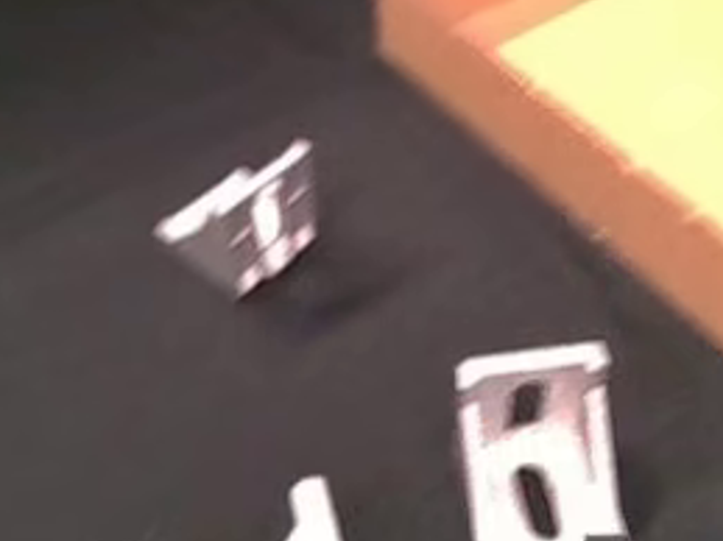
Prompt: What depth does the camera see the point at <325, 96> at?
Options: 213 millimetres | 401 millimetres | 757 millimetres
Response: 401 millimetres

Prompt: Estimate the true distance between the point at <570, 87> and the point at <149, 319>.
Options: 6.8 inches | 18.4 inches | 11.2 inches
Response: 6.8 inches

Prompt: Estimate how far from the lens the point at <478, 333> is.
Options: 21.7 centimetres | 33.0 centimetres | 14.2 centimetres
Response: 33.0 centimetres

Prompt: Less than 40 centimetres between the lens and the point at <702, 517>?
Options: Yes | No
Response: Yes

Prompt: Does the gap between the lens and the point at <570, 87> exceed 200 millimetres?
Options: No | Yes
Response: Yes

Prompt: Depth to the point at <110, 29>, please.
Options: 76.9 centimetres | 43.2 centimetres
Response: 43.2 centimetres

